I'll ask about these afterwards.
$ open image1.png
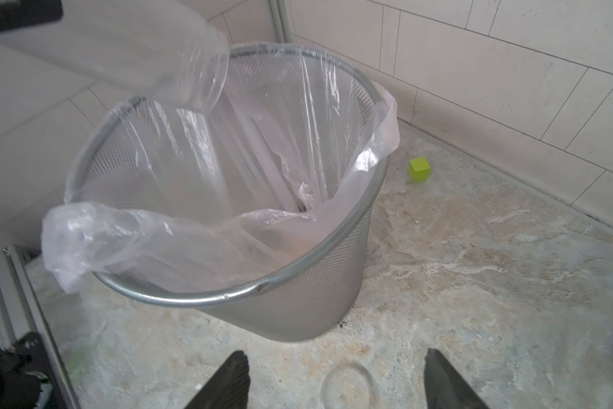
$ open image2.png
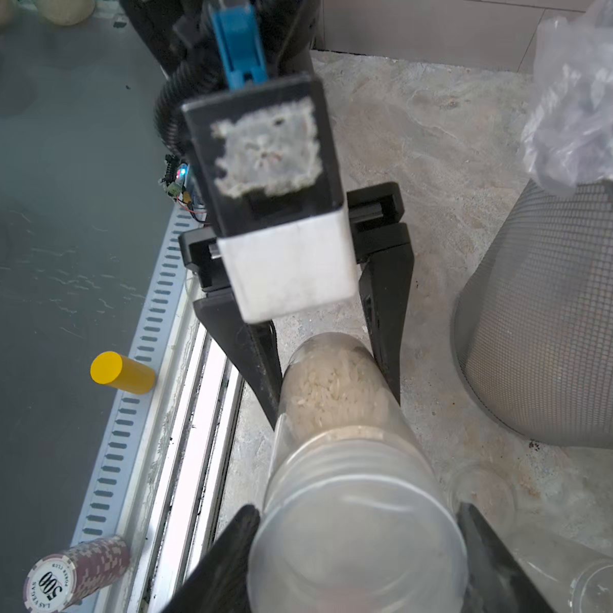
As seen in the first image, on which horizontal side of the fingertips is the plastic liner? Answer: Left.
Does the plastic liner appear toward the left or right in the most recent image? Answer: Right.
